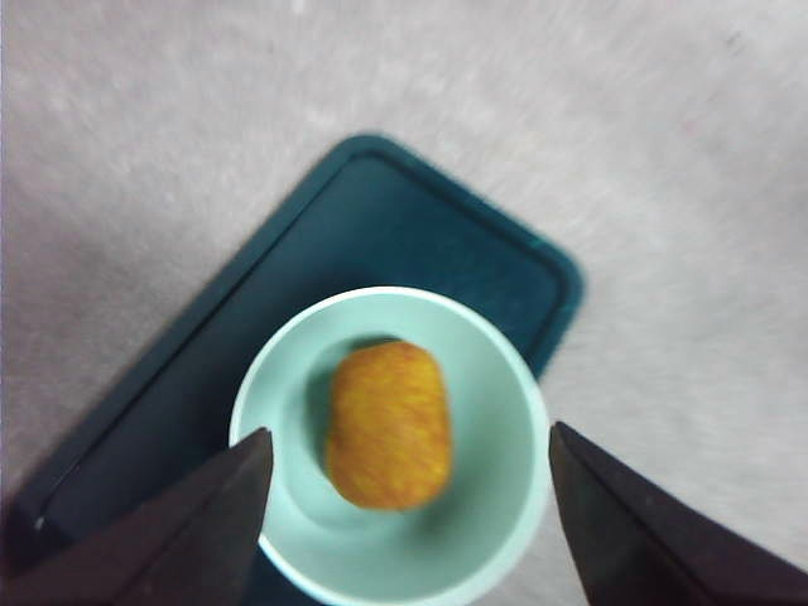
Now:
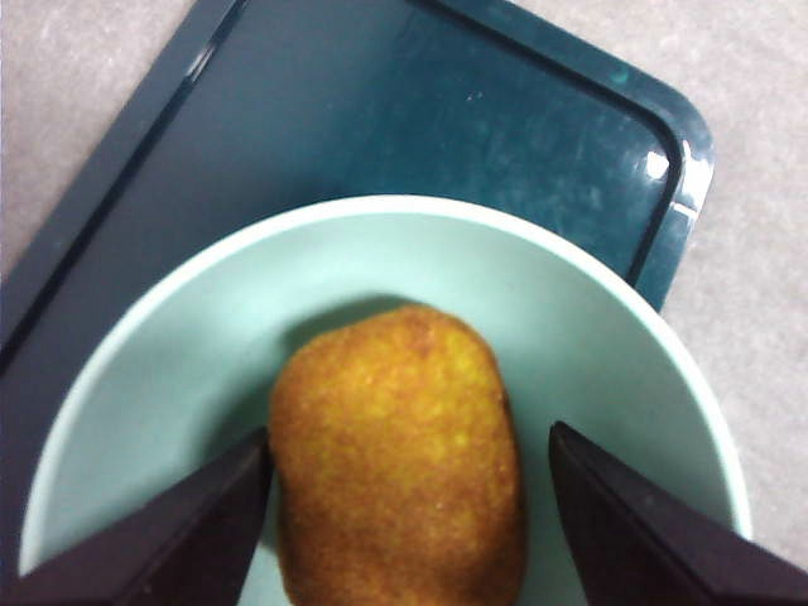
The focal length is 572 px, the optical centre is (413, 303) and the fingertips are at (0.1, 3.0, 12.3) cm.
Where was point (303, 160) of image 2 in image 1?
[357, 264]
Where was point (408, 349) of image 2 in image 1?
[401, 356]
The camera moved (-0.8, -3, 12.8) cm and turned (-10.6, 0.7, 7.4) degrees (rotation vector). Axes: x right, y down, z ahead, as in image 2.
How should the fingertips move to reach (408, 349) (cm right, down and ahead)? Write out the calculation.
In image 1: (401, 356)
Lens distortion: small
Corrected for the turn = (401, 356) rotated by (10.6, -0.7, -7.4) degrees = (394, 252)
Parallax in y = 252 − 349 = -97 px
Pixels from centre = 252 − 303 = -51 px
Depth = (focal length × move down − pixels from centre × move ahead) / parallax = (572 × (-3) − (-51) × 12.8) / (-97) = (-1716 − (-652.8)) / (-97) = -1063.2 / (-97) = 11.0 cm
Right of the camera = (x − centre x) × depth / focal length = (408 − 413) × 11.0 / 572 = -0.1 cm
Down from the camera = (y − centre y) × depth / focal length = (349 − 303) × 11.0 / 572 = 0.9 cm
Offset = (right, down, depth) − fingertips = (-0.1, 0.9, 11.0) − (0.1, 3.0, 12.3) = (-0.2, -2.1, -1.3) cm
Would the fingertips close on that exact spot? no
